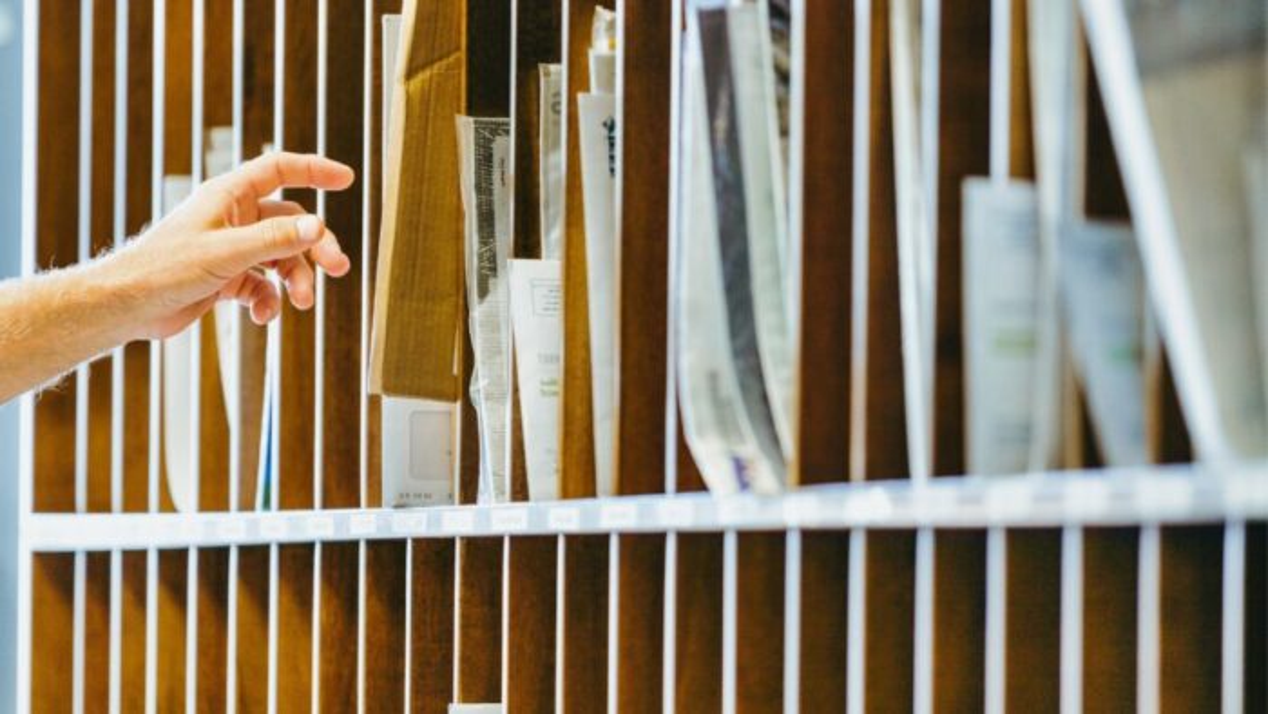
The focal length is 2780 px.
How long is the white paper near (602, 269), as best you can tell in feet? 0.9 feet.
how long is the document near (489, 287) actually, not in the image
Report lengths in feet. 0.9 feet.
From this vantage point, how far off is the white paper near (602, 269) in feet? 6.1 feet.
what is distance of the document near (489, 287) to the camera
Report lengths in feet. 6.6 feet.
